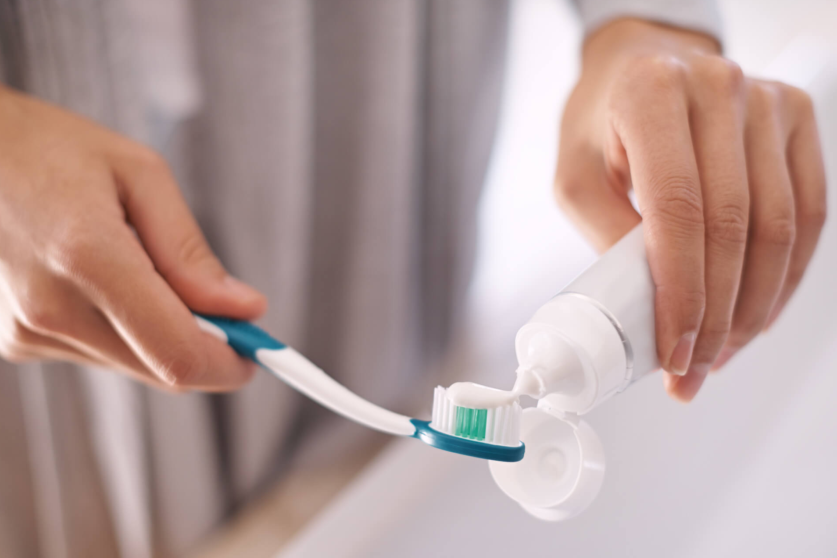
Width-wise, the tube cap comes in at 1.3 inches.
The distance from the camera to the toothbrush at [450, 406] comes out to 8.4 inches.
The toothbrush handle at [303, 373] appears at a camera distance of 9.5 inches.
